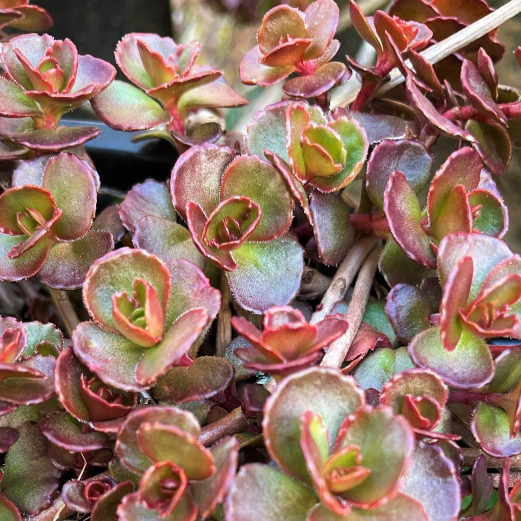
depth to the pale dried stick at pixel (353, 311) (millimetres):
172
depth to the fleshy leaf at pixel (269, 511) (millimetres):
133
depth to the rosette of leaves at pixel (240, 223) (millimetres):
162
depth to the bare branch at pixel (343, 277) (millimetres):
176
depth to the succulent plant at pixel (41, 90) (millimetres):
168
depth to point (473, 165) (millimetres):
162
